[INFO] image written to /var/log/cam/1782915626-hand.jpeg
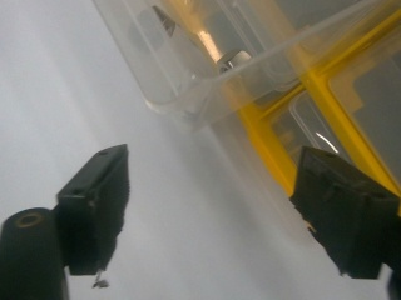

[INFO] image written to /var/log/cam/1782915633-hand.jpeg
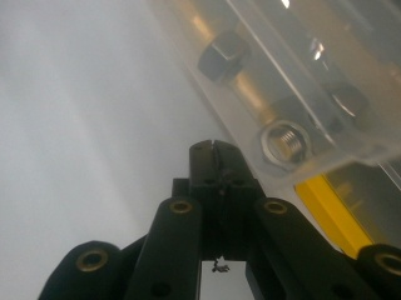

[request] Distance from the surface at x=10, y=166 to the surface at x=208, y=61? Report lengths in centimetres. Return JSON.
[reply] {"answer_cm": 19.7}
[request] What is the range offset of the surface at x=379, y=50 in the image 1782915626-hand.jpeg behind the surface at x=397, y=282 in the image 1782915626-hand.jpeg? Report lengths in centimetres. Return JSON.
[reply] {"answer_cm": 6.2}
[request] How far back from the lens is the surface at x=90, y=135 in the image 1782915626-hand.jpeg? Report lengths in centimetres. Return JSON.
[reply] {"answer_cm": 25.7}
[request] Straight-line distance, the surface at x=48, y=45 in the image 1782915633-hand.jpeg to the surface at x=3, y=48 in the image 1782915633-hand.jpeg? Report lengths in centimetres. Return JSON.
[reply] {"answer_cm": 4.1}
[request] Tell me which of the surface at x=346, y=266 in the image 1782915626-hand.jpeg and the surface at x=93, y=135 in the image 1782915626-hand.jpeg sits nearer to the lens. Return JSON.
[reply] {"answer": "surface at x=346, y=266 in the image 1782915626-hand.jpeg"}
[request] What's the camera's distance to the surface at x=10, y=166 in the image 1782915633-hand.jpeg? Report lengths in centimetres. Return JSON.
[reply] {"answer_cm": 21.2}
